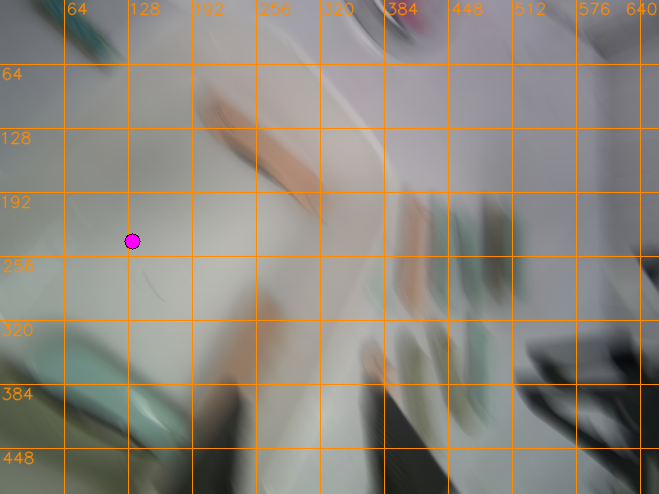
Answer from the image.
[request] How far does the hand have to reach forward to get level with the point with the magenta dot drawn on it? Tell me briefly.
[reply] 87 mm forward.
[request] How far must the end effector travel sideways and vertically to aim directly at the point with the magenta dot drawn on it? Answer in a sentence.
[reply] The move is 93 mm left and 6 mm up.
